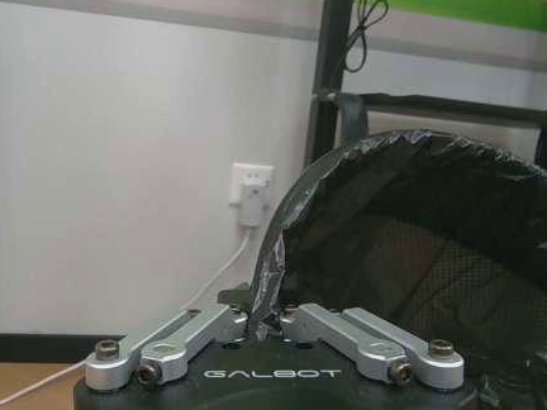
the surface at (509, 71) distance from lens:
112.9 centimeters.
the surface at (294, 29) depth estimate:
98.4 centimeters.
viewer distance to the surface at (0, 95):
86.6 centimeters.
